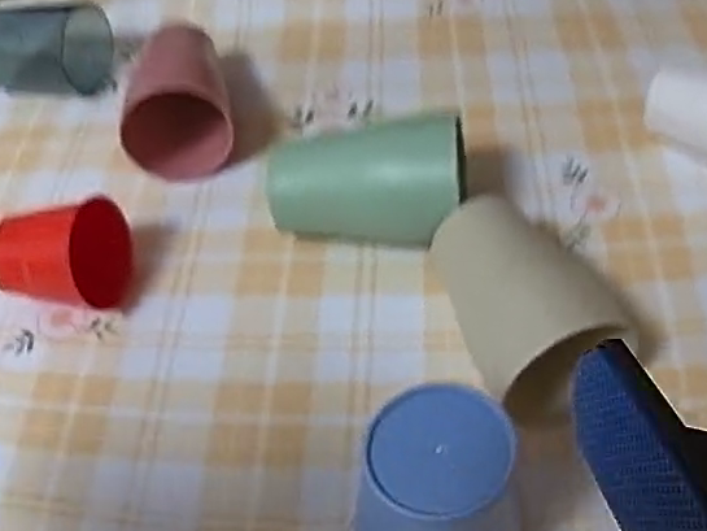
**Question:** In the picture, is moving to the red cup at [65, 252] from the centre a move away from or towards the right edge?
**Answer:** Away from

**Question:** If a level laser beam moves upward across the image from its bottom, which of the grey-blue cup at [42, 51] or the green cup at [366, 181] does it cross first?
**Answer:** The green cup

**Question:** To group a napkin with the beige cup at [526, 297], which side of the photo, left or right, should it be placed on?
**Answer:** Right

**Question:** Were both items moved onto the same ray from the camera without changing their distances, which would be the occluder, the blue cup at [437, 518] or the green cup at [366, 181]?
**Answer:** The blue cup

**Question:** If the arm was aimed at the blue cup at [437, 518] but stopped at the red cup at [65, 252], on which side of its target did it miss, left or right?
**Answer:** Left

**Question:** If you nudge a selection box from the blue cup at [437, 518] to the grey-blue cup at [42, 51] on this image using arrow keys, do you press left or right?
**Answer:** Left

